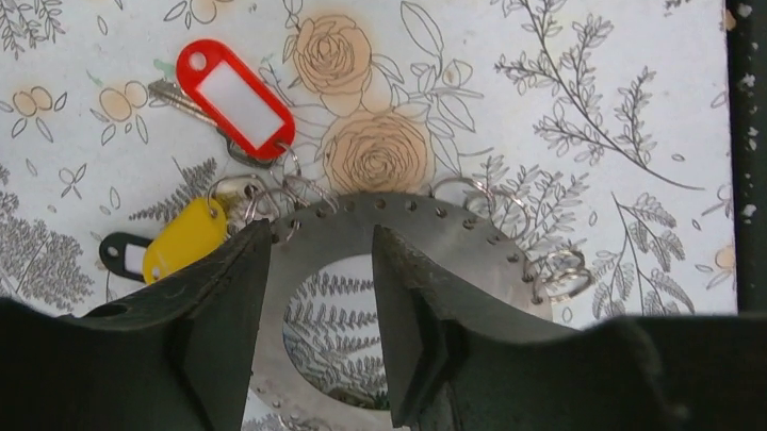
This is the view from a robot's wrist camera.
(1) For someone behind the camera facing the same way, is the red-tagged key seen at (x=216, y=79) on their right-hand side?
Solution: no
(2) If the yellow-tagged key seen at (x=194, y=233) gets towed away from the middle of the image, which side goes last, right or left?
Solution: right
